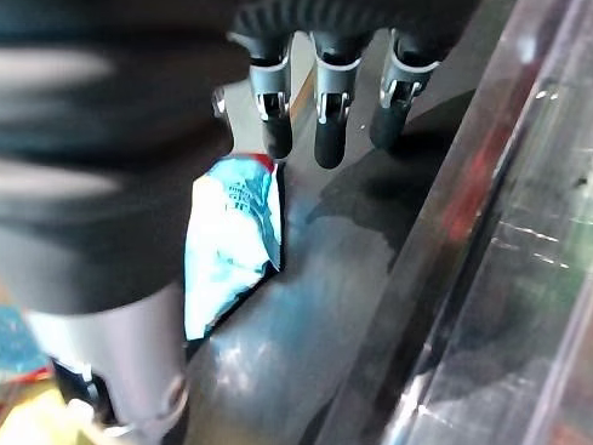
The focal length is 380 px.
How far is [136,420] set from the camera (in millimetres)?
70

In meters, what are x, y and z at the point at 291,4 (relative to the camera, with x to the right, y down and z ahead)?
(-0.001, -0.038, 0.070)

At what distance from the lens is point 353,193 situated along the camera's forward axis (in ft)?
0.609

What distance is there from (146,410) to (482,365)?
75mm

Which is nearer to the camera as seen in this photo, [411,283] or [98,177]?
[98,177]

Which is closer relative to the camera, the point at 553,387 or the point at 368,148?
the point at 553,387

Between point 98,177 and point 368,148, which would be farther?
point 368,148

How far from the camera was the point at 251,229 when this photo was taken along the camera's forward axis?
21.2 centimetres

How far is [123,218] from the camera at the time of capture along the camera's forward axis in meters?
0.053

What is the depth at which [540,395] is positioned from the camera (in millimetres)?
83

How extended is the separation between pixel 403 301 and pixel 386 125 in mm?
85

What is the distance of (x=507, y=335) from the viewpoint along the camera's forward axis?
9.1 cm

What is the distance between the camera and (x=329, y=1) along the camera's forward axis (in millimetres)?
72

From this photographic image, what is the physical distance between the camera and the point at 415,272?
11.0cm

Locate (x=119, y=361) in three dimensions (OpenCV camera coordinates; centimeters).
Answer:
(-3.1, 2.4, 6.4)

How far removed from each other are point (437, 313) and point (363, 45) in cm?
8.9
